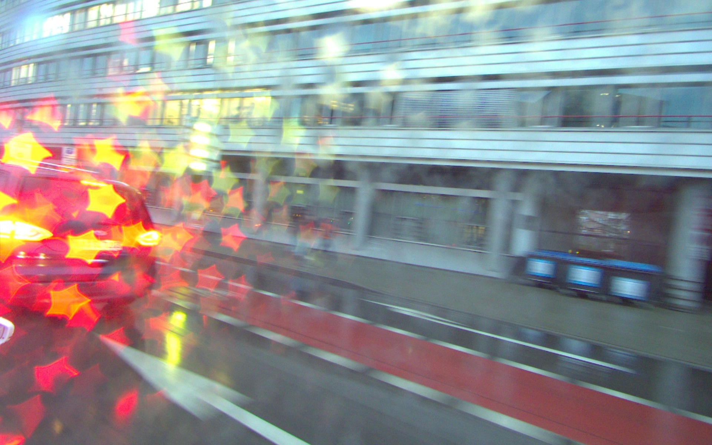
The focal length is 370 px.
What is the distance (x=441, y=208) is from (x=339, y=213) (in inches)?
195

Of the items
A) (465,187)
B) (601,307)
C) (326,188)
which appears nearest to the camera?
(601,307)

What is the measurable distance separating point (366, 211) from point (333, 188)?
2671mm

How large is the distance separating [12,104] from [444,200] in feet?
92.9

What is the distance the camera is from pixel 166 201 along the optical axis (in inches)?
632

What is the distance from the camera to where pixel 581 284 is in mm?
12326

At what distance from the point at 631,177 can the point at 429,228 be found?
7524mm

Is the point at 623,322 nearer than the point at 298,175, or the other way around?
the point at 623,322

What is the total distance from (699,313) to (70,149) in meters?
29.1

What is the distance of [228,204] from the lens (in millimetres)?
17227

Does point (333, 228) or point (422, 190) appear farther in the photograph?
point (422, 190)

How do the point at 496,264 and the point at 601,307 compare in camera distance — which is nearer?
the point at 601,307

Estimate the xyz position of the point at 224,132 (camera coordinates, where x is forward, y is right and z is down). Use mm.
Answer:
(16932, -6144, -4466)

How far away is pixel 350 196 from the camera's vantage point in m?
18.2

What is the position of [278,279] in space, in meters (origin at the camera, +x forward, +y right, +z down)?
(19.12, -4.12, 2.33)

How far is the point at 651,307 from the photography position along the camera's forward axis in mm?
12491

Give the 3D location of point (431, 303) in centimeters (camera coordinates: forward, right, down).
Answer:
(925, 186, 173)

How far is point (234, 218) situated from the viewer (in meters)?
20.6

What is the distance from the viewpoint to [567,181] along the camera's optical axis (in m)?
15.6

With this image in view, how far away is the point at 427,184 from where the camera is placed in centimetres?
1661

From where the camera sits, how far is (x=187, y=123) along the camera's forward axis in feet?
52.1

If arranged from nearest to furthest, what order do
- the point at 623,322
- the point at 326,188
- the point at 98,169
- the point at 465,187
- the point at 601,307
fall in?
the point at 623,322, the point at 601,307, the point at 465,187, the point at 326,188, the point at 98,169

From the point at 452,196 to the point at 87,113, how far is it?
20.4 m
